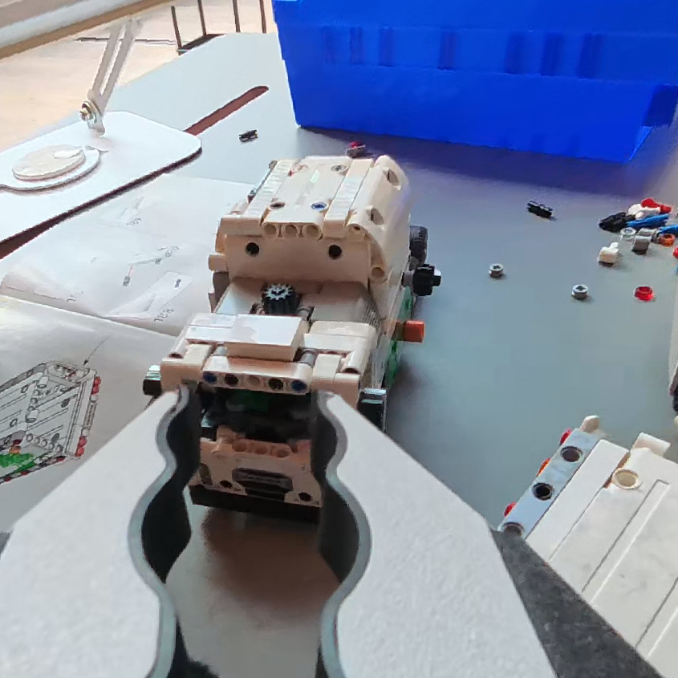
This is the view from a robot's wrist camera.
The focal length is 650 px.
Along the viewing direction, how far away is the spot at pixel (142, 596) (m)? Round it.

0.08 m

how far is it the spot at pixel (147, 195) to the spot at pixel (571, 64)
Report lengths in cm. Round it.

30 cm

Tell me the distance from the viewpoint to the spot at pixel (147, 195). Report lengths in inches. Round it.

20 in

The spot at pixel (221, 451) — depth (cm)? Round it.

23 cm

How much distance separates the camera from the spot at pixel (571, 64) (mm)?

471 mm

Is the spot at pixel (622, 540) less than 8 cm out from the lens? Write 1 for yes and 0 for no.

0

